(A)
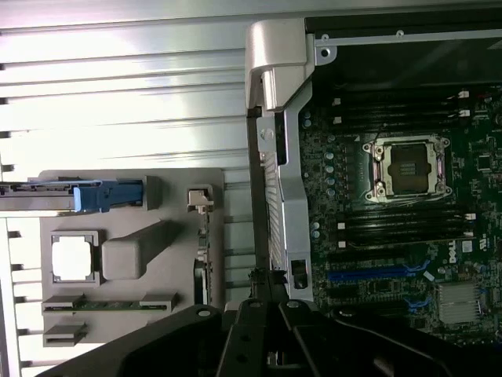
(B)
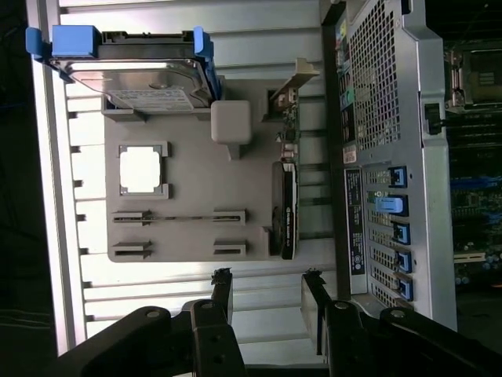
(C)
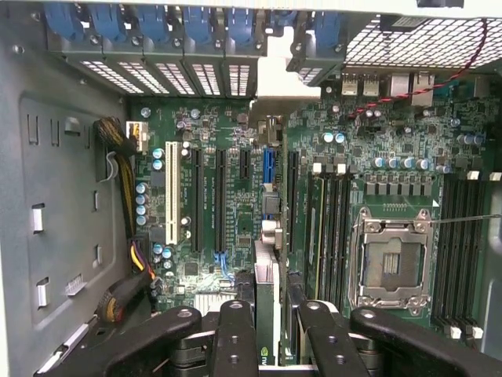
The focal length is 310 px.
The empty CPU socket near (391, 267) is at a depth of 11.0 inches.
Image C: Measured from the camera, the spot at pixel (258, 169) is 10.6 inches away.
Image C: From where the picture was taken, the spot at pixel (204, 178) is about 10.6 inches away.
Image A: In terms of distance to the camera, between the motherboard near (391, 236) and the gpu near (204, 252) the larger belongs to the motherboard.
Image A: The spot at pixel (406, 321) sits 14.1 inches from the camera.
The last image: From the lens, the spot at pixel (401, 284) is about 11.1 inches away.
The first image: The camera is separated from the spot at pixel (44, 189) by 8.5 inches.
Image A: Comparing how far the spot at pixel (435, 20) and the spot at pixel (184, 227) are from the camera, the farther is the spot at pixel (184, 227).
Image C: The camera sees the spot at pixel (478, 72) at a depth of 9.4 inches.
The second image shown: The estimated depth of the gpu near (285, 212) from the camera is 11.1 inches.
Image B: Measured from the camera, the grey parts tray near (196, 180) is 14.0 inches away.
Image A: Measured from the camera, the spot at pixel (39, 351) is 14.8 inches away.
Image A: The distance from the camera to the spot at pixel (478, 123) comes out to 13.9 inches.
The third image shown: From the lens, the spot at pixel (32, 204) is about 5.7 inches away.
